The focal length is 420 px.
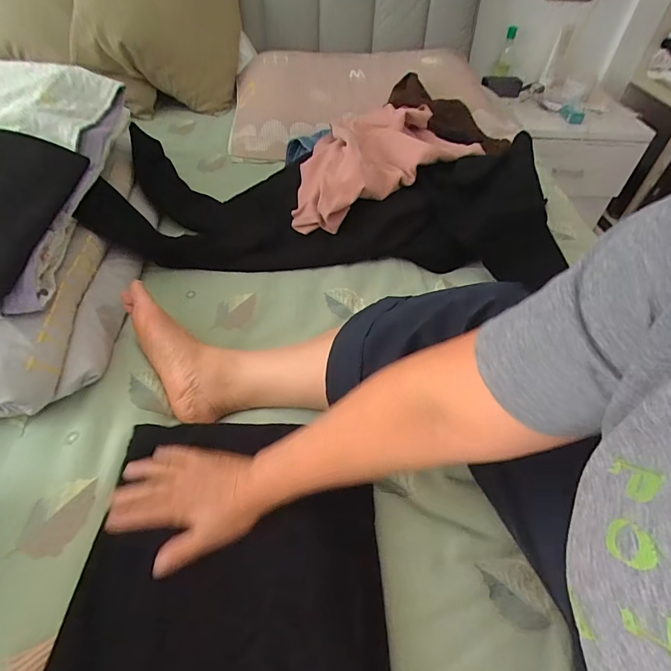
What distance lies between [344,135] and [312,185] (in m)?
0.147

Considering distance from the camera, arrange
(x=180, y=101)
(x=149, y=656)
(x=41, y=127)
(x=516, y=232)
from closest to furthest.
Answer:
1. (x=149, y=656)
2. (x=41, y=127)
3. (x=516, y=232)
4. (x=180, y=101)

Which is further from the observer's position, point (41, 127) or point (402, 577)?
point (41, 127)

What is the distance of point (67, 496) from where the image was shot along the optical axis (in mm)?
454

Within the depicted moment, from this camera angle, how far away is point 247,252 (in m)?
0.761

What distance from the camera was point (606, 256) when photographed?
22.0cm

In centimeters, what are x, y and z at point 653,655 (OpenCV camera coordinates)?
(12.5, 12.6, 16.6)

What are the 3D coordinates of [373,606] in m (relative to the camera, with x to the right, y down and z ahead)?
(0.036, 0.257, 0.399)

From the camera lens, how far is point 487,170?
0.789m

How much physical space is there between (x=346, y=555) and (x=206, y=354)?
0.994ft

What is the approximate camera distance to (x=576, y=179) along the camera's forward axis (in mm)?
1432

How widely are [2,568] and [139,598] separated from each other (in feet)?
0.479

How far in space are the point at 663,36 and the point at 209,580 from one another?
2.116m

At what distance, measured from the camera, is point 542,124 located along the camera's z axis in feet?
4.386

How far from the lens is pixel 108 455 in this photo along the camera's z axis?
48.5 centimetres

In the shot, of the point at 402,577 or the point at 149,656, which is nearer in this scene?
the point at 149,656

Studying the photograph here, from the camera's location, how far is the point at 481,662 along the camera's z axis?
38.5cm

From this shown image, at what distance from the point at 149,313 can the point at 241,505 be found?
0.956 feet

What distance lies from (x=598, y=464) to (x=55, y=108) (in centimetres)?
82.1

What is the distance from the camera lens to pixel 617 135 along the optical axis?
1.339 metres

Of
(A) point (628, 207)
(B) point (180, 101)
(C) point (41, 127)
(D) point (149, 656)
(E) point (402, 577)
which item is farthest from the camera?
(A) point (628, 207)

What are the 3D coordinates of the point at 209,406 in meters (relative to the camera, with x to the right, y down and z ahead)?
(-0.165, 0.093, 0.554)

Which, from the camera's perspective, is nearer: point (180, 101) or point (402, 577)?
point (402, 577)
